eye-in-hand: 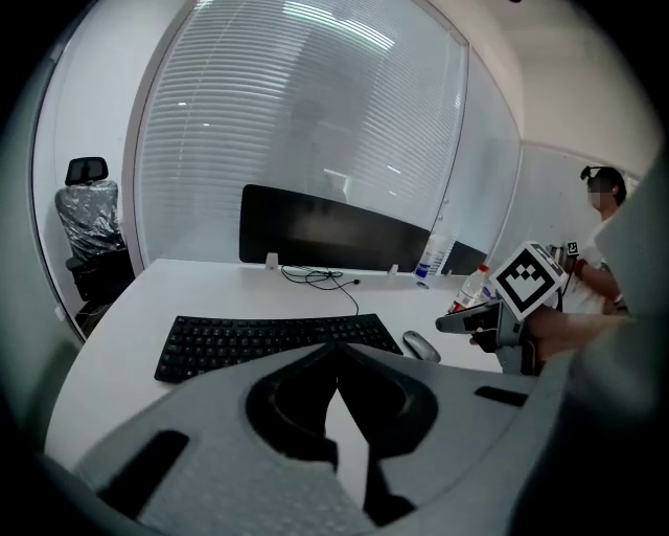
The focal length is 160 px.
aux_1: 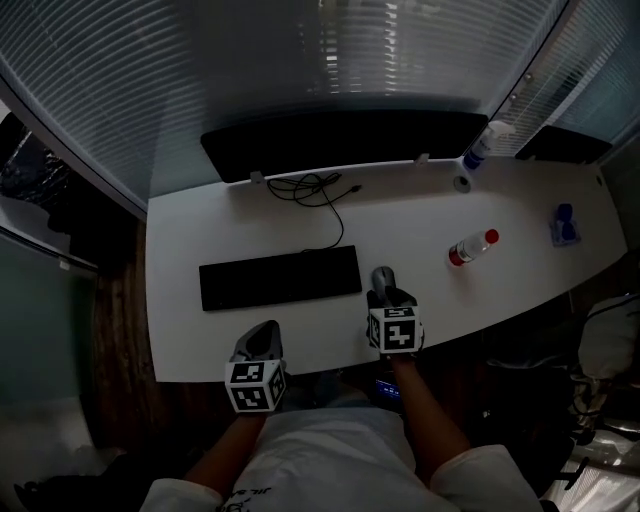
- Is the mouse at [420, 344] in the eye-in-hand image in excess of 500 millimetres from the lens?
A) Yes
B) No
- B)
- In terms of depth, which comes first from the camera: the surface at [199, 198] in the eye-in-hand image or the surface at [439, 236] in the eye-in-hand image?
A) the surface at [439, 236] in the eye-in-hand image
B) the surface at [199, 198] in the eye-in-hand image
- B)
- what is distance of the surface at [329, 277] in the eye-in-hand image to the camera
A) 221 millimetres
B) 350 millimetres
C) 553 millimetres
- C)
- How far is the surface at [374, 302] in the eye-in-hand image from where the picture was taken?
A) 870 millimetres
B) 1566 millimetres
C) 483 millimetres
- C)
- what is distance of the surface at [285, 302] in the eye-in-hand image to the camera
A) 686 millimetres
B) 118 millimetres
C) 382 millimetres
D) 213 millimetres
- C)
